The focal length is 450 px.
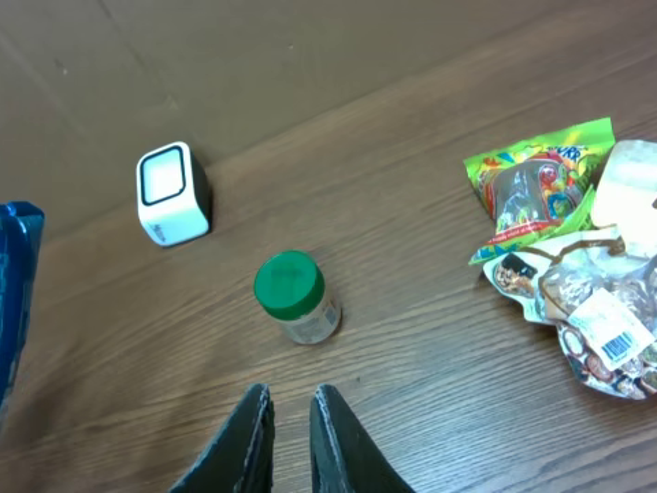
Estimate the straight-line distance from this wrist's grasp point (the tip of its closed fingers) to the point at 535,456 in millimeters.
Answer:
335

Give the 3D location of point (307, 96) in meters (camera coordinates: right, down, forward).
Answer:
(-0.034, -0.229, 0.677)

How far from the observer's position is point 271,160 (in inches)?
26.52

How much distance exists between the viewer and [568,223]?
407 millimetres

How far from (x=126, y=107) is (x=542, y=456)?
25.41 inches

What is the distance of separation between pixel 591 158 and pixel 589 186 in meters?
0.03

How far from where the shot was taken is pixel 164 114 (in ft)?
2.12

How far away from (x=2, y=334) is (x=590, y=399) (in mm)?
430

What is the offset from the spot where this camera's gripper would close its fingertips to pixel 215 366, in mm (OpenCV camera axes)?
(-118, 100, 395)

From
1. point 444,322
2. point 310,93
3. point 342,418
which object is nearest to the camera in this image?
point 342,418

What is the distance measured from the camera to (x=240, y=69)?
624 millimetres

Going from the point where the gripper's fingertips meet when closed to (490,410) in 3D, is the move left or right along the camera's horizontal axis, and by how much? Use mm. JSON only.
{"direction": "right", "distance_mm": 143}

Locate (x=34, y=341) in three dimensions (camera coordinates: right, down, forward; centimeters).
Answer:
(-42.6, 13.8, 60.6)

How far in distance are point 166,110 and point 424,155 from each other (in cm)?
37.9

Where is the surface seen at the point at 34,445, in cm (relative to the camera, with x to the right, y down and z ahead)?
(-35.2, 23.9, 50.0)

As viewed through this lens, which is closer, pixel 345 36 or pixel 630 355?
pixel 630 355

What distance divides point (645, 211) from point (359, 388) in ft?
0.96

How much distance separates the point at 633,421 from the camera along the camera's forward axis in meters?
0.35

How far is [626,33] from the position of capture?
596 millimetres

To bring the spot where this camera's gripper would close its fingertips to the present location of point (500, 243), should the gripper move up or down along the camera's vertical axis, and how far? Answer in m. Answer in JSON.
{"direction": "up", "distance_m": 0.038}

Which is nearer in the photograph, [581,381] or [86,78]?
[581,381]

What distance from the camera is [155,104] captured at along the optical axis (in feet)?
2.07

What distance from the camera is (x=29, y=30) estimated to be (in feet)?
1.72

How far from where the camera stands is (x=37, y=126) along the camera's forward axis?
61.2 cm

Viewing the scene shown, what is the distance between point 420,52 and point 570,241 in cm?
39.7

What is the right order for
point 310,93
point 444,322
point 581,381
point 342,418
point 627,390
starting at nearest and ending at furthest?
point 342,418
point 627,390
point 581,381
point 444,322
point 310,93

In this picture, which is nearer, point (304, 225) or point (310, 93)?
point (304, 225)
